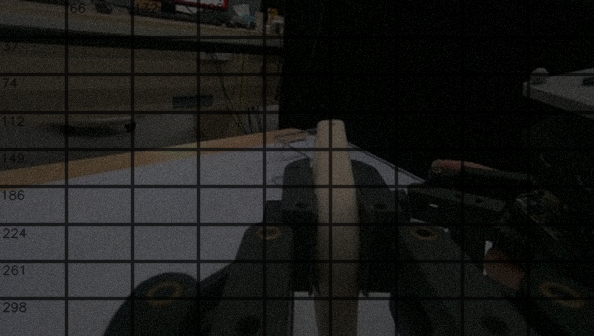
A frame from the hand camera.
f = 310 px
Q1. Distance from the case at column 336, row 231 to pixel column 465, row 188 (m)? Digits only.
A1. 0.142

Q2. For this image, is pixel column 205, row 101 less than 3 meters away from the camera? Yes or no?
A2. yes

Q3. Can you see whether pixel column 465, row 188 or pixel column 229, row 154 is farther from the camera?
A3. pixel column 229, row 154

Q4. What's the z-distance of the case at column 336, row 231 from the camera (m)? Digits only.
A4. 0.085

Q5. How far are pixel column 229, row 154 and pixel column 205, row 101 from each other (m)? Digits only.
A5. 1.171

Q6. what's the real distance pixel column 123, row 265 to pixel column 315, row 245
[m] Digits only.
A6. 0.279

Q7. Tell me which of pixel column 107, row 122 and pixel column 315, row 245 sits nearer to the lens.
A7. pixel column 315, row 245

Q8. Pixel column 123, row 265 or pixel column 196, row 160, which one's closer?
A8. pixel column 123, row 265

